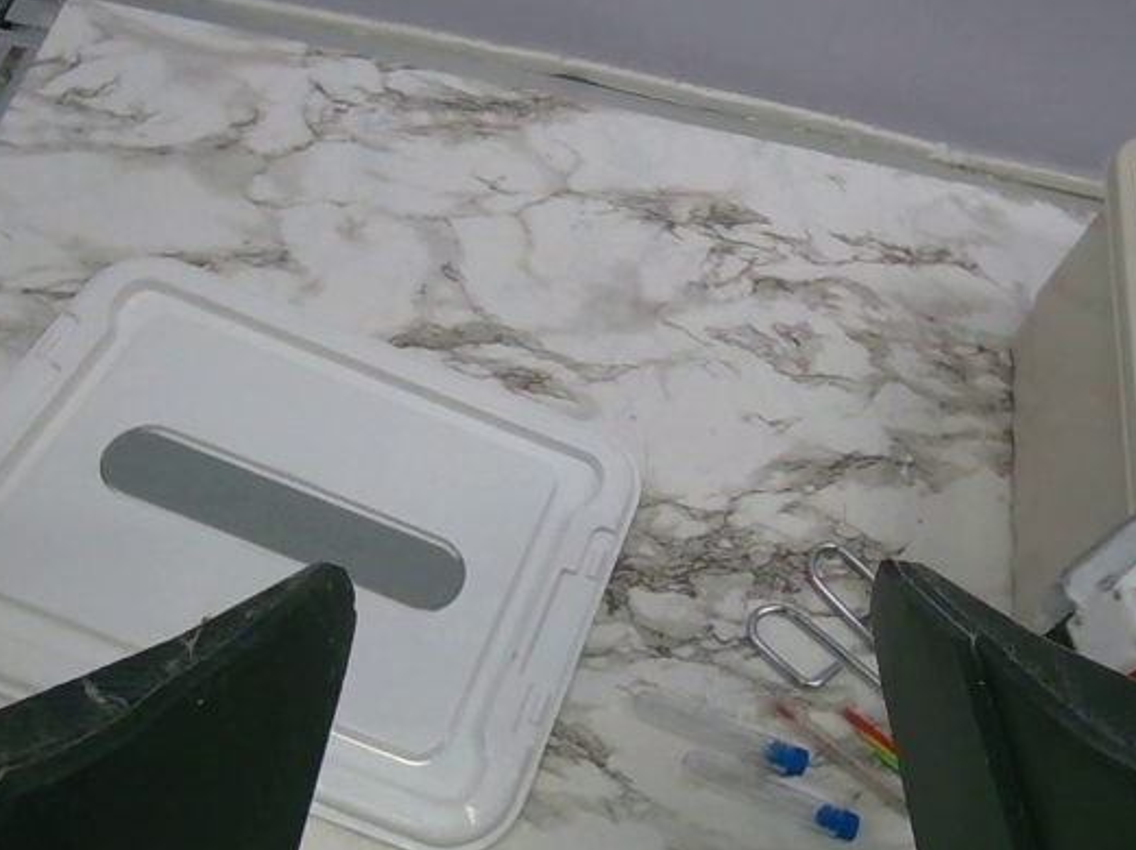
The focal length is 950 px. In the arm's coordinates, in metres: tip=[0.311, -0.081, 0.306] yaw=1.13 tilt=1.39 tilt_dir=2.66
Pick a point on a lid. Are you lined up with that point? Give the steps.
Lid: at (214, 443)
Going straight down, the gripper lands at: (486, 843)
Offset right in the image: about -0.139 m
Offset up in the image: about 0.169 m
Image right, in the arm's axes = (cos(yaw), sin(yaw)) = (cos(1.13), sin(1.13)) = (0.427, 0.904)
Image up, in the arm's axes = (-sin(yaw), cos(yaw)) = (-0.904, 0.427)
Move = offset right * image right + offset up * image up = -0.139 * (0.427, 0.904) + 0.169 * (-0.904, 0.427) = (-0.212, -0.053) m
Target = tip + move = (0.311, -0.081) + (-0.212, -0.053) = (0.099, -0.134) m
Distance to move = sqrt((-0.212)^2 + (-0.053)^2) = 0.219 m
Lined up (within 0.02 m)? 0.219 >= 0.02, so no
